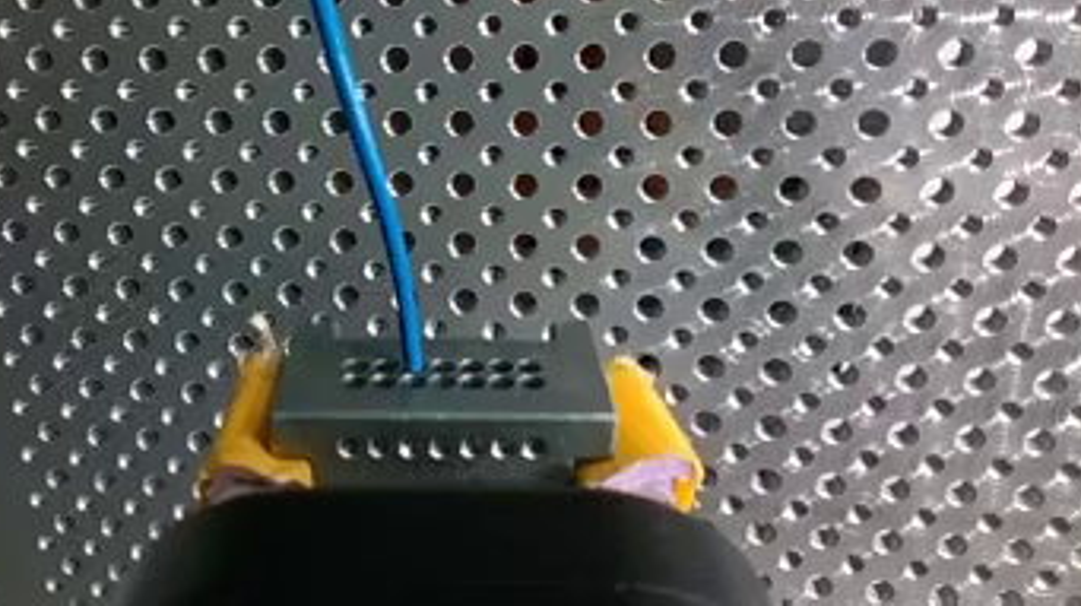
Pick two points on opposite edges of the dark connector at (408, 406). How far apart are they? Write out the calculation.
True size ≈ 4.0 cm
Edges: (274, 408), (613, 403)
Size in pixels = √((613 − 274)² + (408 − 403)²) = 339 px
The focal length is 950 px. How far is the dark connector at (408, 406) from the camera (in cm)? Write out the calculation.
Depth = focal length × true size / size in pixels = 950 × 4.0 / 339 = 11.2 cm
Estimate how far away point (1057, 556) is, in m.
0.310
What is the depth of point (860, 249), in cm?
29.5
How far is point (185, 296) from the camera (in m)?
0.339
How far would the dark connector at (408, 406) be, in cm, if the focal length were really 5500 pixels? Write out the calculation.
Depth = focal length × true size / size in pixels = 5500 × 4.0 / 339 = 64.9 cm
